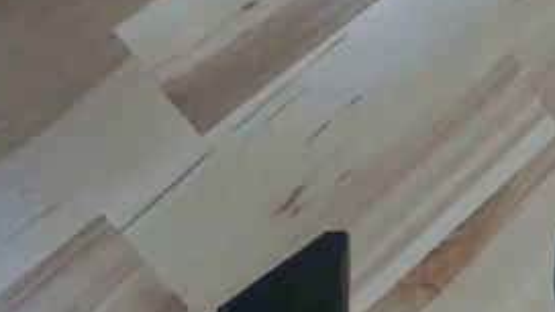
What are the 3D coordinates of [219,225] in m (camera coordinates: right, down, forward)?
(-0.019, 0.024, 0.233)

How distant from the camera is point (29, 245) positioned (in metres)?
0.224

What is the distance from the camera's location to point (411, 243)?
0.246 metres

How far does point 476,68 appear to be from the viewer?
0.247 meters

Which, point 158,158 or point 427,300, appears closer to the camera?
point 158,158

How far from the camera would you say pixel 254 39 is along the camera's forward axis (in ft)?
0.760

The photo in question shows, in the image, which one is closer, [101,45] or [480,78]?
[101,45]

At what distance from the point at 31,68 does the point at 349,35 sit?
10.3cm

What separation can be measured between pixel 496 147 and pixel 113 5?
0.481 feet

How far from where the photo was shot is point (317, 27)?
235 mm

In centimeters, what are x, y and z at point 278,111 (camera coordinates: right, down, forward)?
(0.1, -1.6, 23.5)

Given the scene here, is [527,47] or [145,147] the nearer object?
[145,147]

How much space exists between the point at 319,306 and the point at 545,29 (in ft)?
0.694

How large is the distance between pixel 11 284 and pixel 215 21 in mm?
105

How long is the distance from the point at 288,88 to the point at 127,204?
66 mm

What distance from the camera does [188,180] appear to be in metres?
0.231

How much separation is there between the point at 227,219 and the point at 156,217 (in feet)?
0.076

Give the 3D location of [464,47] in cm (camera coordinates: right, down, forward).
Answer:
(7.1, -4.1, 24.5)

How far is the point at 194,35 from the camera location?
22.8 cm

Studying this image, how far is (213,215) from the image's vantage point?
9.18 inches

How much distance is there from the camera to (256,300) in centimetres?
7.9
